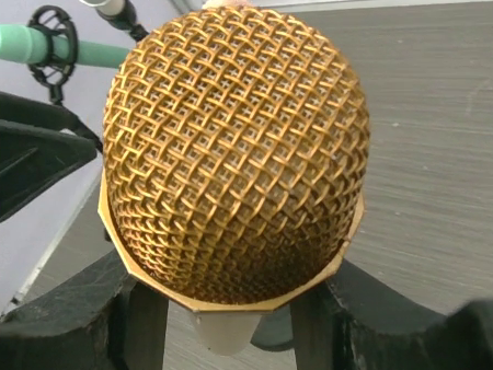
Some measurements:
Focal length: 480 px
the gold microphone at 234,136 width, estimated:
54 mm
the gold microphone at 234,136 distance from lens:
75 mm
